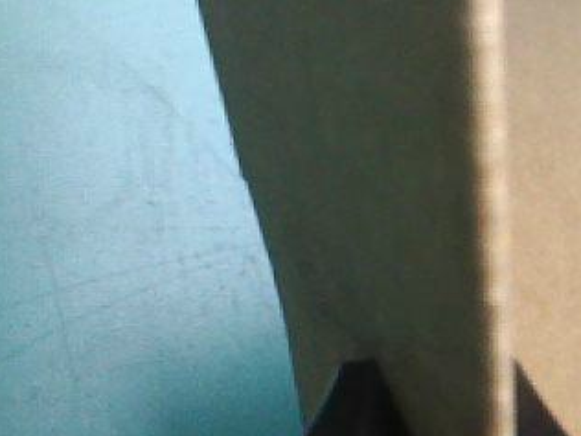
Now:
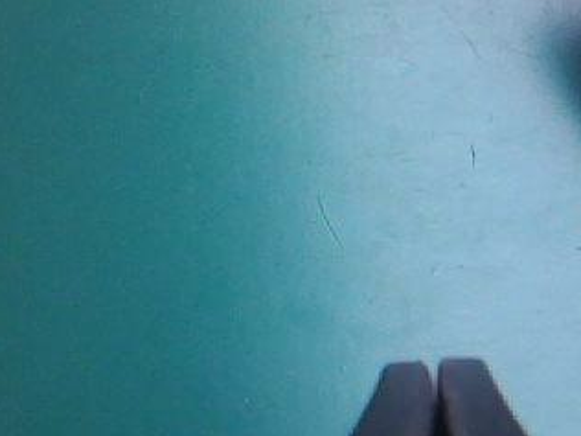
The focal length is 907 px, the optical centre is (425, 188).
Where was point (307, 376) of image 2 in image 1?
out of view
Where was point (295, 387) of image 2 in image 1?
out of view
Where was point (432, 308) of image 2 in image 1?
out of view
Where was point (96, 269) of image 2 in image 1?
out of view
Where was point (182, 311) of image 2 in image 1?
out of view
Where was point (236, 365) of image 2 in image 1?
out of view
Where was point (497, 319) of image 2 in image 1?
out of view
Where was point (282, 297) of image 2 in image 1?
out of view
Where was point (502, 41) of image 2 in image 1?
out of view
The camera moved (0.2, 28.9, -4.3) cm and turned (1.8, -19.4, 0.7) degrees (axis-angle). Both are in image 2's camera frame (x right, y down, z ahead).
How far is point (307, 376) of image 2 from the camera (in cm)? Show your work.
Same point in image 1: out of view, so can't triangulate
Depth by eye ≈ 27.9 cm
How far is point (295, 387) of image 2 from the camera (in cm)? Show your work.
Same point in image 1: out of view, so can't triangulate
Depth by eye ≈ 27.7 cm
